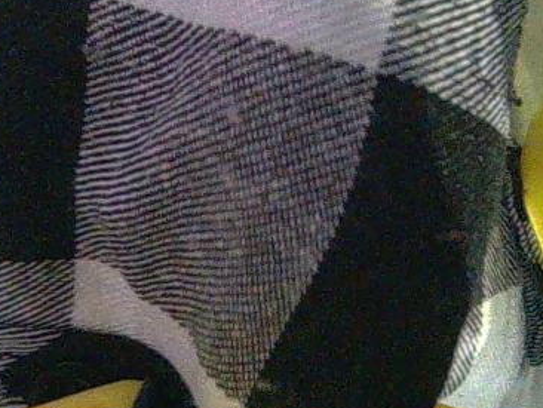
Give me the fingertip distance to the cloth at column 270, row 177. [cm]
=> approx. 3.7 centimetres
